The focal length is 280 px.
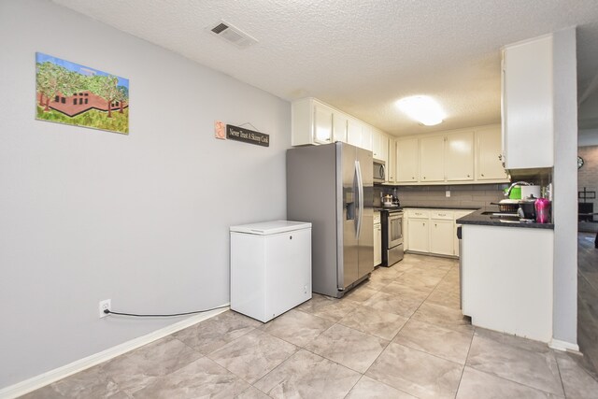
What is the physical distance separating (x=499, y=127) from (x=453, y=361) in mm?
4298

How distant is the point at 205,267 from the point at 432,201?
468 cm

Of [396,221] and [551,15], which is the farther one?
[396,221]

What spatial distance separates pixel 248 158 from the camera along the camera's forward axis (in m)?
3.01

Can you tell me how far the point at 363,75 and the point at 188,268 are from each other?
99.1 inches

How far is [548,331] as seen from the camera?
206 centimetres

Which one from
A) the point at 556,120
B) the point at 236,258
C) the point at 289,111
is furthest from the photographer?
the point at 289,111

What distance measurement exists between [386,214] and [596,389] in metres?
2.92

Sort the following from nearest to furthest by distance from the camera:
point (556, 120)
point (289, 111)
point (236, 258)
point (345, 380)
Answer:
point (345, 380) → point (556, 120) → point (236, 258) → point (289, 111)

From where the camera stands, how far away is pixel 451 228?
4.81 meters

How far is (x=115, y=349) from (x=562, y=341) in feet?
10.6

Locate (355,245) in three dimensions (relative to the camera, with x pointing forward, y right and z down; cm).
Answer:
(331, 68, 55)

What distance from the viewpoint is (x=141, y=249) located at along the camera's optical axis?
7.03 feet

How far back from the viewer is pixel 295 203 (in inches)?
134

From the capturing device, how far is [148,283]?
218 centimetres

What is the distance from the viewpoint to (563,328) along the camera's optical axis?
1.99 meters

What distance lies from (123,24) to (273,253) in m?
2.11

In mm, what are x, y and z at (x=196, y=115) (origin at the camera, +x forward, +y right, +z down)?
(2525, -940, -772)

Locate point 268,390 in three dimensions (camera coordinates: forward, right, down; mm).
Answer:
(1617, -179, 1121)

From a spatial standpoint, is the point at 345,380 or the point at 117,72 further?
the point at 117,72

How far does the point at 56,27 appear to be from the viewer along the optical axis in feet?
5.74

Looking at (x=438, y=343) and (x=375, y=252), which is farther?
(x=375, y=252)

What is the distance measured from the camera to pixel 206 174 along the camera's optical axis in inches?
102
